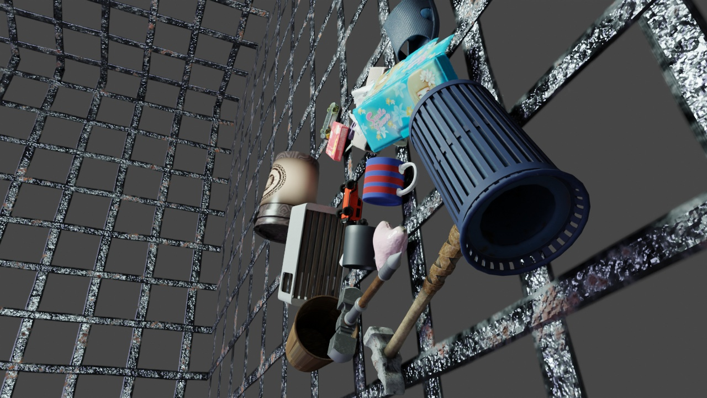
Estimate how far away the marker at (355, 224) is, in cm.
109.8
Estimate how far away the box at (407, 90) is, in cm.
88.4
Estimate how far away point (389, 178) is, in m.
0.900
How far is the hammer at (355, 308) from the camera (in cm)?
88.4
